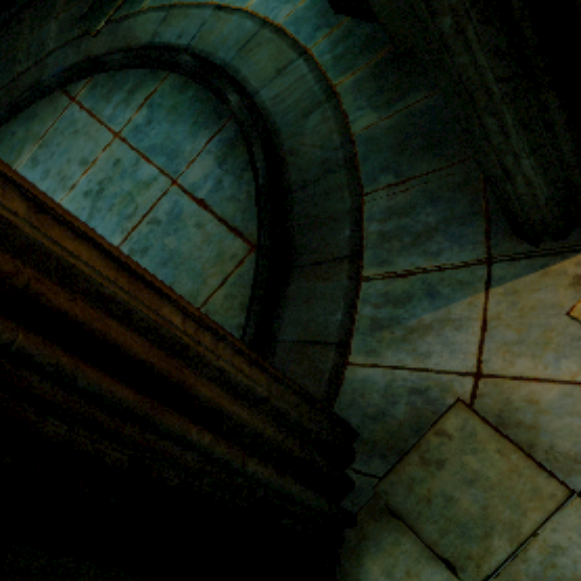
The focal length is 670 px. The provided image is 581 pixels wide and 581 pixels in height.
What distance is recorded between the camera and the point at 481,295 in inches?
189

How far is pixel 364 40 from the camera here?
6.62 m

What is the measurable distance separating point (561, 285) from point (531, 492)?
4.39 ft

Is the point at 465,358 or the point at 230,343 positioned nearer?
the point at 230,343

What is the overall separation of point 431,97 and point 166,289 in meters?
3.63

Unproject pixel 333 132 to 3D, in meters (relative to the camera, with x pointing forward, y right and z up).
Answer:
(6.24, 0.33, 1.43)

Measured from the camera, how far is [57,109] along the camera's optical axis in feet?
31.0

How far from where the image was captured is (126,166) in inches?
308

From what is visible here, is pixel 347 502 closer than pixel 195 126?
Yes

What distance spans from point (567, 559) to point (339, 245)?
274 cm

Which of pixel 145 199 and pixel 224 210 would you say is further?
pixel 145 199

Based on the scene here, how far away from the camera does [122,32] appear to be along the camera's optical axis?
9.33 meters

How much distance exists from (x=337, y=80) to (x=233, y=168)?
4.23 feet

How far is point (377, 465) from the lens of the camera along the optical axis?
4.56 meters

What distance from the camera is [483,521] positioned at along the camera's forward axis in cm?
403

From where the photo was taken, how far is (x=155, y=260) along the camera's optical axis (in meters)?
6.75

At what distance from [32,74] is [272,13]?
189 inches

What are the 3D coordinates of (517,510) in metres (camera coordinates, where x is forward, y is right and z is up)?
(4.00, 1.23, -1.24)

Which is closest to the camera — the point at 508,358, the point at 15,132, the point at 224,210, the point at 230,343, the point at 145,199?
the point at 230,343

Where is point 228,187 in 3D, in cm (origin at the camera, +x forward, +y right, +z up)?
(671, -66, 104)

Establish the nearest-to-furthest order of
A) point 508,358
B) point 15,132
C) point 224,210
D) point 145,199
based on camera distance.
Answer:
point 508,358 < point 224,210 < point 145,199 < point 15,132

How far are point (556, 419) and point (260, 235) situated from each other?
2.90 metres

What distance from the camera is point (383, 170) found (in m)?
5.74
